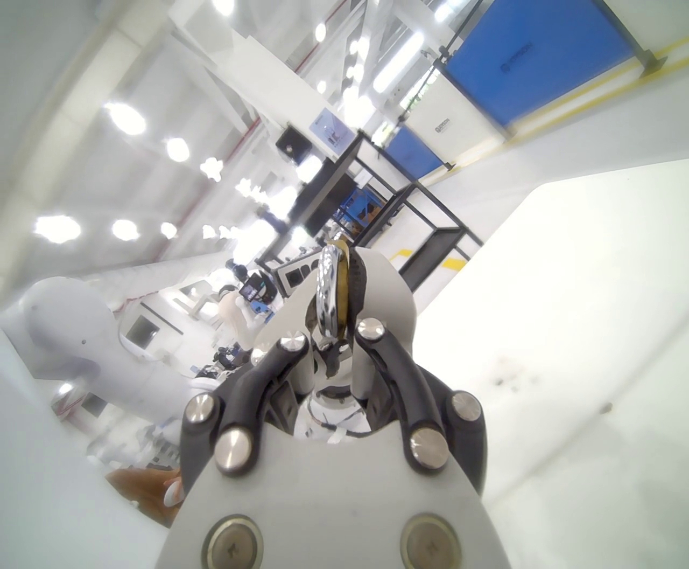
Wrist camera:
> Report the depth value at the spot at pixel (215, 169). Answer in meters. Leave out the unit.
5.10
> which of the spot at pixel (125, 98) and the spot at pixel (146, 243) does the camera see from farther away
spot at pixel (146, 243)
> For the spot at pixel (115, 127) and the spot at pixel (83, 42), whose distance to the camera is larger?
spot at pixel (115, 127)
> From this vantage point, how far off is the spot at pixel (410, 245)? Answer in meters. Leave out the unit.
2.83
